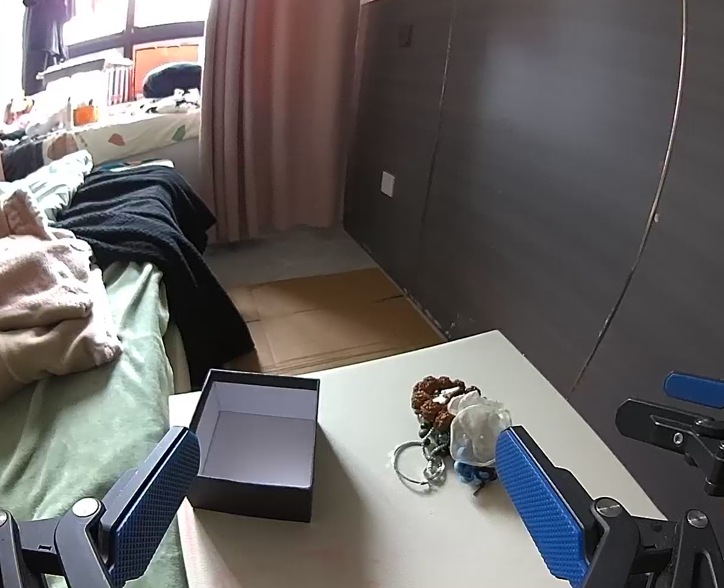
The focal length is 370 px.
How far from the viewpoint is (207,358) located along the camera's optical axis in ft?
2.90

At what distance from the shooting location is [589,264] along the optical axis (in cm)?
68.1

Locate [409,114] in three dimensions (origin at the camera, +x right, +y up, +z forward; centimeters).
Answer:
(17.4, 64.6, 120.5)

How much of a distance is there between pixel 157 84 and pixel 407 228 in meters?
1.36

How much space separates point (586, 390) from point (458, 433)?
0.59 meters

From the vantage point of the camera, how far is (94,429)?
0.942 ft

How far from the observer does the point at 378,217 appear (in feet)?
5.04

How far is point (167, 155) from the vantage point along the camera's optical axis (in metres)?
1.37

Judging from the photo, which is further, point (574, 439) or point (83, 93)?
point (83, 93)

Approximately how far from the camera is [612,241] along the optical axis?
24.36 inches

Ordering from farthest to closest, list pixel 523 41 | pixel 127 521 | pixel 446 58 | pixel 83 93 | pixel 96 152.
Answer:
pixel 83 93 > pixel 96 152 > pixel 446 58 > pixel 523 41 > pixel 127 521

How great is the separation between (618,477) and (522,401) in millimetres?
154

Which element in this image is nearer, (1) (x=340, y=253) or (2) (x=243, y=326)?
(2) (x=243, y=326)

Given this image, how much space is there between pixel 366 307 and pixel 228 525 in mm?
1096

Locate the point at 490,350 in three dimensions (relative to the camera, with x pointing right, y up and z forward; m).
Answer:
(0.173, -0.074, 0.469)

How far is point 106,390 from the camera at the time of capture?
13.25 inches

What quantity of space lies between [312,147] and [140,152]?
0.77 meters

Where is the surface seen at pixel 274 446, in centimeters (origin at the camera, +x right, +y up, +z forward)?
(-8.1, -14.1, 31.4)

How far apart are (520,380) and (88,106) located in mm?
2108

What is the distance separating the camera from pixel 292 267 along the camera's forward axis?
59.94 inches

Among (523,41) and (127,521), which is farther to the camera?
(523,41)

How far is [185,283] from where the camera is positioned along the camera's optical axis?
0.69m

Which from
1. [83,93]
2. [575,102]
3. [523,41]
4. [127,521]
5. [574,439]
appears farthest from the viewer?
[83,93]
